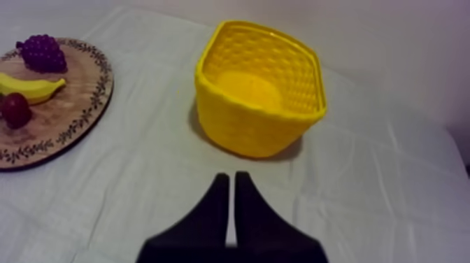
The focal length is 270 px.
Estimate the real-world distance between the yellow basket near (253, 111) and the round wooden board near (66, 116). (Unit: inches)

10.9

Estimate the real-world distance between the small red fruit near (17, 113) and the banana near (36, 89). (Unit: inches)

2.0

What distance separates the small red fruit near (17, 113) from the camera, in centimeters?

29.2

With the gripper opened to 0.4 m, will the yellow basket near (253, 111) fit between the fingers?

Yes

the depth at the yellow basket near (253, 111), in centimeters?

30.8

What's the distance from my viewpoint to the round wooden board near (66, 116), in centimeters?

34.2

